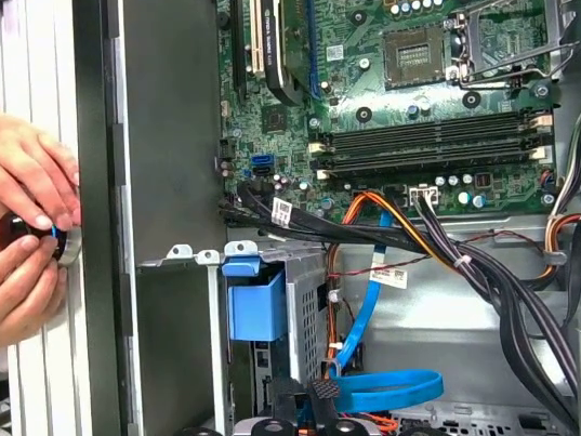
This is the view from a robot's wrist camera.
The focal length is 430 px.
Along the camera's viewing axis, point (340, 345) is 27.5cm out.
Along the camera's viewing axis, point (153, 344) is 25.2cm out.
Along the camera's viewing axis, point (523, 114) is 28.9cm out.
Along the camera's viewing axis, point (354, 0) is 33.7cm out.
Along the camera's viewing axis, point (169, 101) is 27.7cm out.
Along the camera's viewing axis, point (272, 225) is 29.0cm out.
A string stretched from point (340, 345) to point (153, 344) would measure 11.7cm.
